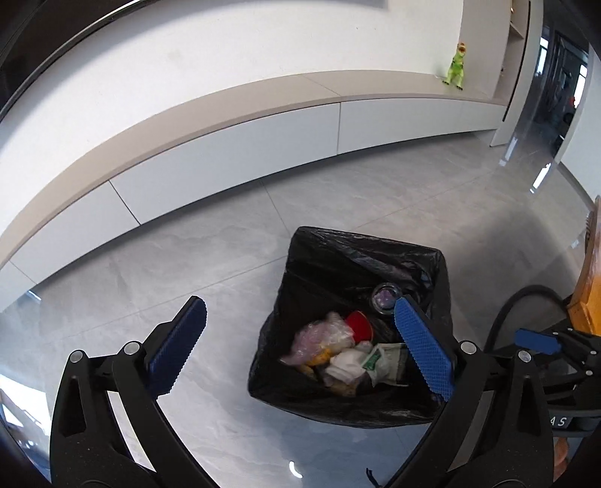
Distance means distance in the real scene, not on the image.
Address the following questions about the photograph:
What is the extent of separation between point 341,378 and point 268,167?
558 mm

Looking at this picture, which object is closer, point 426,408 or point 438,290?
point 426,408

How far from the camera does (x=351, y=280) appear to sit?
1.618 ft

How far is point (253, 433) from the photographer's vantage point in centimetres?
41.4

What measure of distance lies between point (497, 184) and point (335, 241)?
3.485ft

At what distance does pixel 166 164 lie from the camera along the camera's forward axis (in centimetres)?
46.6

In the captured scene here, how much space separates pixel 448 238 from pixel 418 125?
16.71 inches

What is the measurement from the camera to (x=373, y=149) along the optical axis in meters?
0.97

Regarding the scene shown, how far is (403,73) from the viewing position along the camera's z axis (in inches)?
29.09

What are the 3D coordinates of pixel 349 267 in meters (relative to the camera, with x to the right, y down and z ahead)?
(0.098, 0.053, 0.470)

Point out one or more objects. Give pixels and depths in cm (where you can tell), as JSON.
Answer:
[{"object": "green-and-white packet", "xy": [382, 362], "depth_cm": 45.0}, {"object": "black bag", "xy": [338, 247], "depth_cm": 45.4}, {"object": "long low white cabinet", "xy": [262, 131], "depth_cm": 51.9}, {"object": "green toy dinosaur", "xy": [456, 65]}]

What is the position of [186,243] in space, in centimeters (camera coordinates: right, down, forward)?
(-39.4, 0.4, 72.3)

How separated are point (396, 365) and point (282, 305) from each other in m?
0.30

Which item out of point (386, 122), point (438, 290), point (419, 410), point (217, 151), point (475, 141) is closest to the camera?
point (419, 410)

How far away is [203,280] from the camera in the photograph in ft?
2.12

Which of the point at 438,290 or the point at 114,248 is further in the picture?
the point at 114,248

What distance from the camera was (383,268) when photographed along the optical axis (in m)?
0.45

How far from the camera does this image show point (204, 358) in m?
0.52
